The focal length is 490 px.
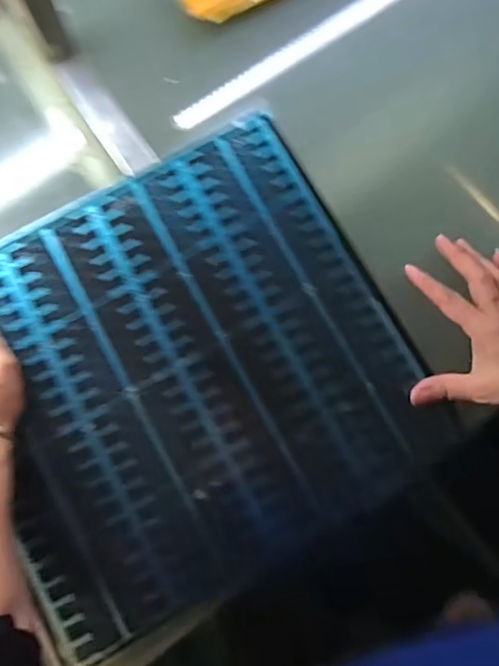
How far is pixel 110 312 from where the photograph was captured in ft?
1.415

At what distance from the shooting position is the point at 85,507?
42.2 centimetres

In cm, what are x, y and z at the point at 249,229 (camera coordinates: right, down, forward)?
(0.0, -9.5, 44.6)

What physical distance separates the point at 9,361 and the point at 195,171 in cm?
23.3

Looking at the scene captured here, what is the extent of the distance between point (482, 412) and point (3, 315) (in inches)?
16.83

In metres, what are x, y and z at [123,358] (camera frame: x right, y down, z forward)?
(-0.110, 0.021, 0.432)

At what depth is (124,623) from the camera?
425 mm

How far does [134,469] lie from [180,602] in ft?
0.367

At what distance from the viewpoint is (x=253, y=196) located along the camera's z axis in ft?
1.470

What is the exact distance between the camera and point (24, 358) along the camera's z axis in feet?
1.383

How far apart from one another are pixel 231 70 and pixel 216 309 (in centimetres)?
34.4

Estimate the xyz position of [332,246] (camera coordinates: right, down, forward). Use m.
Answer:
(0.075, -0.080, 0.450)

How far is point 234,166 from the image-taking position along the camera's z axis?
0.448 metres

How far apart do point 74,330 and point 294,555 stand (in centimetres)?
26.7

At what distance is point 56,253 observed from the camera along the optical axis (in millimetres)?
428

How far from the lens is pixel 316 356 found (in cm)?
44.7

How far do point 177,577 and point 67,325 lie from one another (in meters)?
0.230

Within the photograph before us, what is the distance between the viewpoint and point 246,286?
443 millimetres
